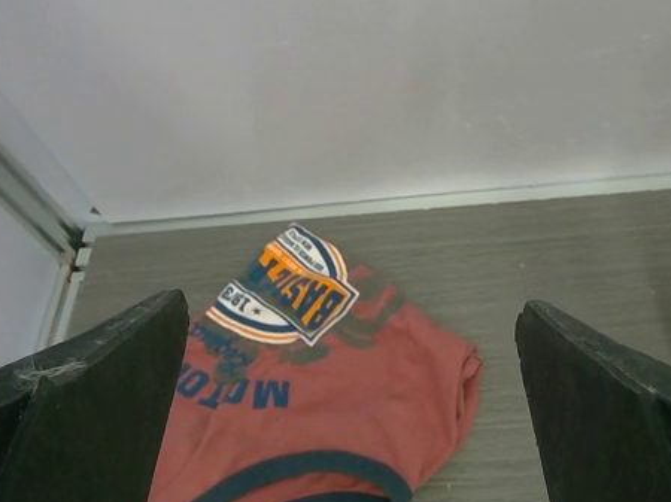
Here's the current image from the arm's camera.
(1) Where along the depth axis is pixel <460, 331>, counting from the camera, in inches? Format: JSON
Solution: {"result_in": 19.4}
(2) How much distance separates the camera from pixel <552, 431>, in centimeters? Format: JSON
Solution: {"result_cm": 12.1}
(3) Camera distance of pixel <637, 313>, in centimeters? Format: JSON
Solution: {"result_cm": 47.5}
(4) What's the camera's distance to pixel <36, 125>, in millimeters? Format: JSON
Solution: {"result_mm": 518}
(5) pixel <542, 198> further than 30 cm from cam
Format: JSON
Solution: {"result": true}
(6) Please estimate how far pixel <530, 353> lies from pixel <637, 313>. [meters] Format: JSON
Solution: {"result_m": 0.396}
